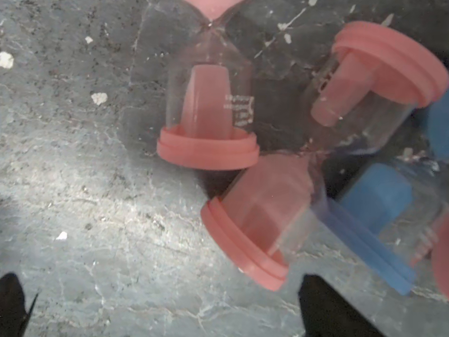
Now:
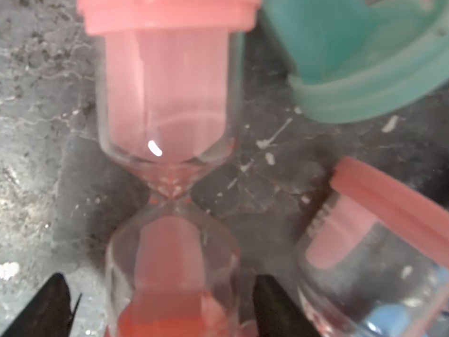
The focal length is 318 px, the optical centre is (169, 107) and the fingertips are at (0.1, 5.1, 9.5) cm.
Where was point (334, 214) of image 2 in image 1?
[336, 73]
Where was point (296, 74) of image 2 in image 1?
out of view
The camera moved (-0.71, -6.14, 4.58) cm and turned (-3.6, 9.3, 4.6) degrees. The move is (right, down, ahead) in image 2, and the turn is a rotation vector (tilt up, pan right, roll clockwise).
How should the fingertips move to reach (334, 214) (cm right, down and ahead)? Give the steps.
Same point in image 1: (336, 73)
Lens distortion: small
Without the rotation = (336, 73) rotated by (3.6, -9.3, -4.6) degrees = (272, 45)
Shift in y = 45 − 214 = -169 px
Pixels from centre = 45 − 107 = -62 px
Depth = (focal length × move down − pixels from centre × move ahead) / shift = (318 × (-6.14) − (-62) × 4.58) / (-169) = (-1952.52 − (-283.96)) / (-169) = -1668.56 / (-169) = 9.9 cm
Right of the camera ≈ 5.1 cm
Down from the camera ≈ 3.1 cm
Offset = (right, down, depth) − fingertips = (5.1, 3.1, 9.9) − (0.1, 5.1, 9.5) = (5.0, -2.0, 0.4) cm
Between the fingers? no
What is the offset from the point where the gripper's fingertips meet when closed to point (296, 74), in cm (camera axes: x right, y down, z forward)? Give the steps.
Same point in image 1: out of view, so can't triangulate
Depth ≈ 8.9 cm
Right of the camera = (x − centre x) × depth / focal length = (296 − 169) × 8.9 / 318 = 3.6 cm
Down from the camera = (y − centre y) × depth / focal length = (74 − 107) × 8.9 / 318 = -0.9 cm
Offset = (right, down, depth) − fingertips = (3.6, -0.9, 8.9) − (0.1, 5.1, 9.5) = (3.5, -6.0, -0.6) cm
Between the fingers? no
